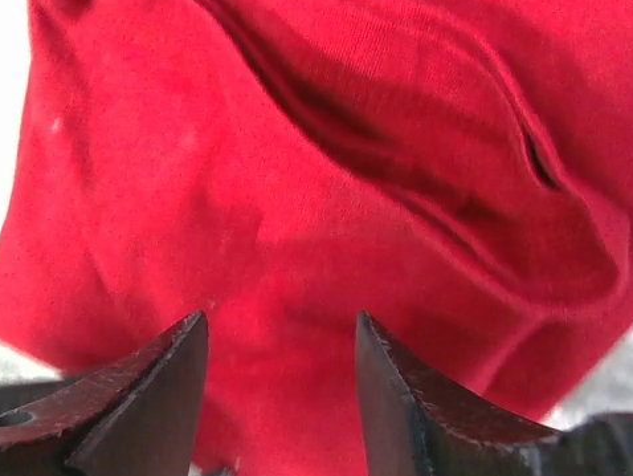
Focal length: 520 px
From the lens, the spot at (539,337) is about 155 millimeters away.
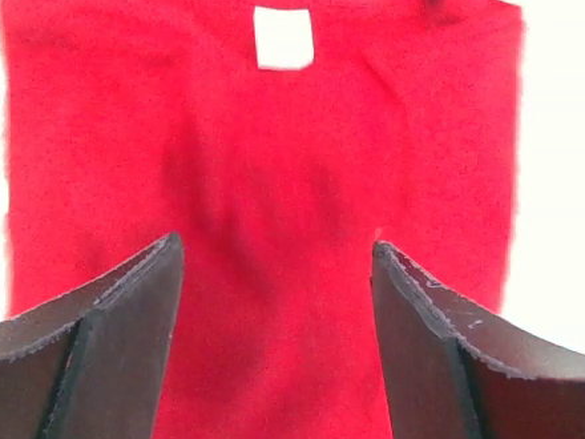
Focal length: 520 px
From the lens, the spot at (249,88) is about 242 millimeters away.
